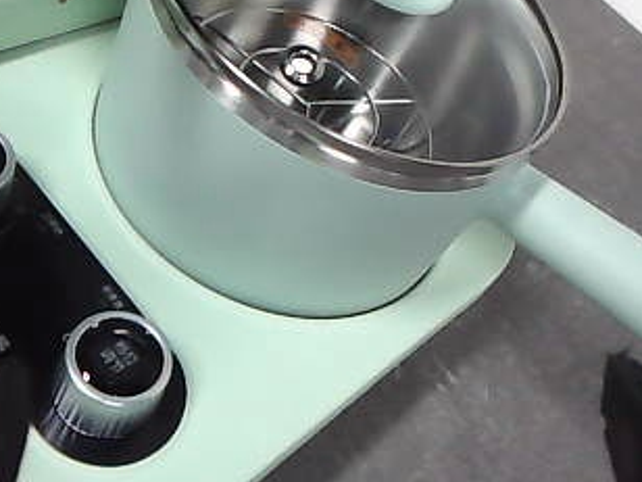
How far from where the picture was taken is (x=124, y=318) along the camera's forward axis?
297mm

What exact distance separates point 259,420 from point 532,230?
12.0 cm

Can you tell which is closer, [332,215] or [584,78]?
[332,215]

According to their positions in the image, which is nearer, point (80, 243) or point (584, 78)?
point (80, 243)

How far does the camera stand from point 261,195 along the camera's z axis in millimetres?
296

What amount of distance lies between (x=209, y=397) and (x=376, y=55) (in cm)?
15.9

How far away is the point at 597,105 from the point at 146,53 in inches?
15.48

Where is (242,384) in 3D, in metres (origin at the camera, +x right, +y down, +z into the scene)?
(-0.026, 0.048, 0.320)

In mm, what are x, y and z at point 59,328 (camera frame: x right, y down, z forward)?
(-83, 28, 301)

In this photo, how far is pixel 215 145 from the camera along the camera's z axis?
291 mm

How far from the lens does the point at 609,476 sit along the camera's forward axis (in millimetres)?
434

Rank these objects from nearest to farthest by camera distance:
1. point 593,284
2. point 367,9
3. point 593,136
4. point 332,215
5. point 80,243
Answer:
point 332,215, point 80,243, point 593,284, point 367,9, point 593,136

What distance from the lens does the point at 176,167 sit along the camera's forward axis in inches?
12.09

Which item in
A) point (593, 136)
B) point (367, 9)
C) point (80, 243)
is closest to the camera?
point (80, 243)

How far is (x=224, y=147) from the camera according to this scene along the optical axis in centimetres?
29.0

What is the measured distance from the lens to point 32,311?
30.1 centimetres

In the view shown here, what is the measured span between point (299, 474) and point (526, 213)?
0.438 feet

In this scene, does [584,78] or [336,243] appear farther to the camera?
[584,78]

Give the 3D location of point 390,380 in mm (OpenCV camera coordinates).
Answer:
(30, 61, 416)

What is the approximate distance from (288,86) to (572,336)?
20.6 centimetres

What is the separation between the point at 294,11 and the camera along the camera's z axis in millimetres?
380

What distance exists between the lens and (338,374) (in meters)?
0.338

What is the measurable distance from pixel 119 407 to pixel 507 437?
203mm
